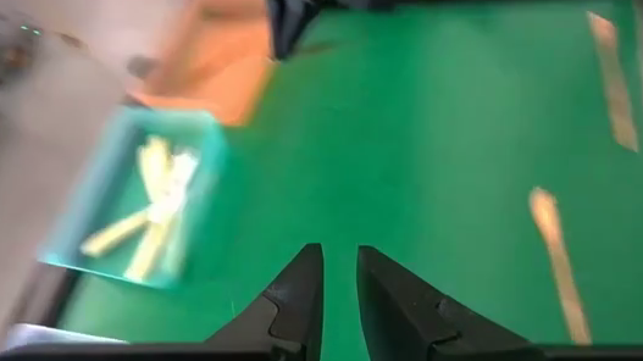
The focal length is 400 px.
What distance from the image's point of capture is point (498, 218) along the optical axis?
1.492ft

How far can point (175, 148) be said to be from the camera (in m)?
0.62

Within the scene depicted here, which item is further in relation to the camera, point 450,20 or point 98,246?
point 450,20

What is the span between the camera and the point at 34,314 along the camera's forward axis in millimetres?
525

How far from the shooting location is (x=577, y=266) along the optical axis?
0.41 m

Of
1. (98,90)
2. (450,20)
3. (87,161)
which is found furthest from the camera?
(98,90)

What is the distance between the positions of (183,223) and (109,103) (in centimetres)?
184.6

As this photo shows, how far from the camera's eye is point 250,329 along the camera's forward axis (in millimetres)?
61

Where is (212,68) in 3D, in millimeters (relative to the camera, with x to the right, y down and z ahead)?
(-191, -195, 689)

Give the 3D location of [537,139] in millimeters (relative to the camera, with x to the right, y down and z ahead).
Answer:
(260, -49, 489)

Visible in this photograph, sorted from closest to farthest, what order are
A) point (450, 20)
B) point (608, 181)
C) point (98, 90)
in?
1. point (608, 181)
2. point (450, 20)
3. point (98, 90)

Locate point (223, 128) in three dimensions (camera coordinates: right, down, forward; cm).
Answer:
(-15.6, -8.2, 62.3)

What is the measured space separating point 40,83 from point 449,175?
2.61m

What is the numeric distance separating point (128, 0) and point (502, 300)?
2.77 metres

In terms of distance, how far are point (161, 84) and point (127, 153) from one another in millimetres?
131

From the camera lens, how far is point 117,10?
7.962 feet

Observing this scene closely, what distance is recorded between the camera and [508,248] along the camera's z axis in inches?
17.20

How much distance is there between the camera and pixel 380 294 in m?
0.08

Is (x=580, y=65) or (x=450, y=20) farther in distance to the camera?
(x=450, y=20)

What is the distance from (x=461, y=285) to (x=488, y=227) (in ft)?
0.25

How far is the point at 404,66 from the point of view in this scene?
0.59m

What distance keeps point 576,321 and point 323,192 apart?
307 millimetres
